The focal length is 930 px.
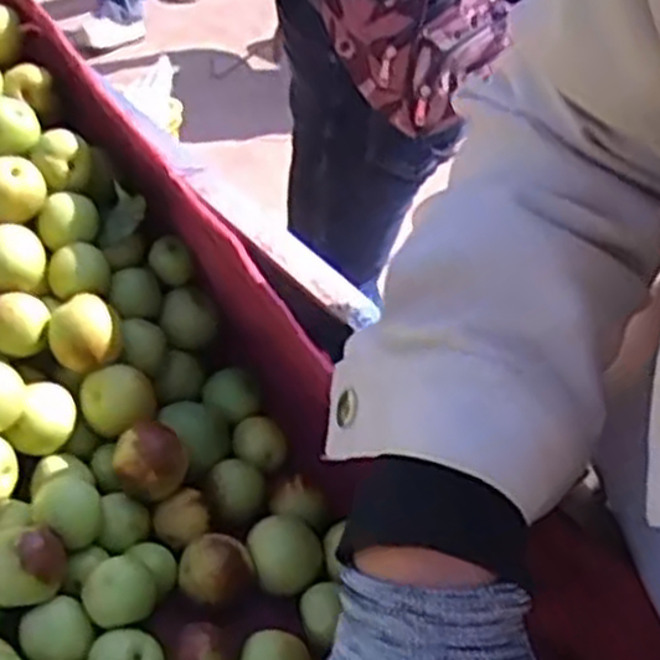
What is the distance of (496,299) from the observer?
0.309 metres

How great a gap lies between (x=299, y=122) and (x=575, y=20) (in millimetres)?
846

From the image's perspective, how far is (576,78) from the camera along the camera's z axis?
0.313 m

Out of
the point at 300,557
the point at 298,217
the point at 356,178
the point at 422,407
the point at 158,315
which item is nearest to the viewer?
the point at 422,407

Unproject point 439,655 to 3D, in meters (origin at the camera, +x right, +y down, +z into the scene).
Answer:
(0.032, 0.093, 0.264)

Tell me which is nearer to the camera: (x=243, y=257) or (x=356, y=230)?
(x=243, y=257)

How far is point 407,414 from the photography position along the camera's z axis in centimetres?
32.5

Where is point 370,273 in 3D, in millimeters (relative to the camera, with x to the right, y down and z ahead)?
(52, -73, 1252)

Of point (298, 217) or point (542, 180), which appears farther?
point (298, 217)

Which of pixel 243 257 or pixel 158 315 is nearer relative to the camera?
pixel 243 257

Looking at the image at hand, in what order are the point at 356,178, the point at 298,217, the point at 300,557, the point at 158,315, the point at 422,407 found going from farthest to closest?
the point at 298,217
the point at 356,178
the point at 158,315
the point at 300,557
the point at 422,407

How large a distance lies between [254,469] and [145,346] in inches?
3.50

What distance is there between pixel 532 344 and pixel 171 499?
208 mm

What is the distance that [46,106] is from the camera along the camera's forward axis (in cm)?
52.9

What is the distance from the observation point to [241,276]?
0.446m

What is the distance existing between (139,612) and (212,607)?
0.037m

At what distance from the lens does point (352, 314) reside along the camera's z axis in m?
0.453

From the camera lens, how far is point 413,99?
3.328 feet

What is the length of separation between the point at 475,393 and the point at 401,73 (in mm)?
756

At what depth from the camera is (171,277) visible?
1.676 ft

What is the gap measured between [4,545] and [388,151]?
0.784m

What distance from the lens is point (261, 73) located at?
2798 mm

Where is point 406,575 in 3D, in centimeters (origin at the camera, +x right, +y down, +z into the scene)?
(2.3, 7.2, 27.3)
